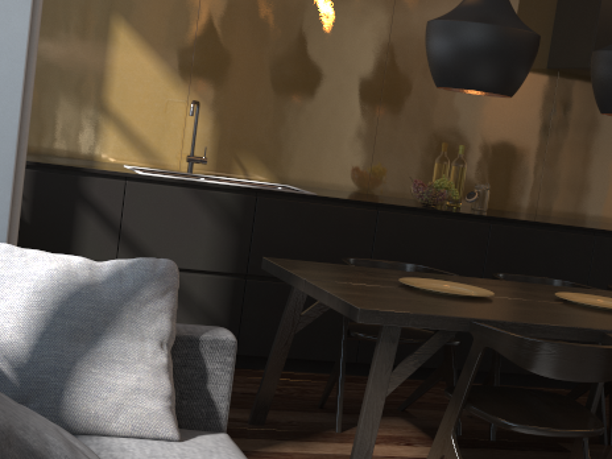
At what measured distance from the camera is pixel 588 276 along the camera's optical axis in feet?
20.4

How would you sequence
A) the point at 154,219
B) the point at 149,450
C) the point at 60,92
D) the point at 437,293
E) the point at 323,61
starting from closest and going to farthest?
the point at 149,450, the point at 437,293, the point at 154,219, the point at 60,92, the point at 323,61

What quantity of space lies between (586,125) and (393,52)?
1.30 m

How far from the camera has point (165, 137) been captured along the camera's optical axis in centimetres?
613

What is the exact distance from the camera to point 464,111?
6633 mm

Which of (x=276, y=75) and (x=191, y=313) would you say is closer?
(x=191, y=313)

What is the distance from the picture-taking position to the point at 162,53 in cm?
606

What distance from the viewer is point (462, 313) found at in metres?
3.78

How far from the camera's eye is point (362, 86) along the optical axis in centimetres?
643

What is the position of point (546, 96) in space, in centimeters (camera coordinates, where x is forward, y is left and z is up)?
(678, -140, 77)

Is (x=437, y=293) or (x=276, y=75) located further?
(x=276, y=75)

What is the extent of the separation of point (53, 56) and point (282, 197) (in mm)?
1378

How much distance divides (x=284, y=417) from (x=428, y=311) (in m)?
1.35

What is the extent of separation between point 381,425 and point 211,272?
1189 millimetres

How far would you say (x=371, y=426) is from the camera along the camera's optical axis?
12.1 feet

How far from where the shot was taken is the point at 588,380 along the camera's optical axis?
3546mm

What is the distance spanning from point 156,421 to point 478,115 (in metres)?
4.32

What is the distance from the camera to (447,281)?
14.7ft

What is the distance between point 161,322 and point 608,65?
228cm

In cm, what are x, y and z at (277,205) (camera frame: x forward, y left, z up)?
(562, 14, 12)

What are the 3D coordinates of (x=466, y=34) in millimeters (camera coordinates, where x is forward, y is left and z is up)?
(4033, -552, 668)

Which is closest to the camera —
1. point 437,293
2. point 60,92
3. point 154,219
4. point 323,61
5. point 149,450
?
point 149,450

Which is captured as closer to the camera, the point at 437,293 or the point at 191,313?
the point at 437,293
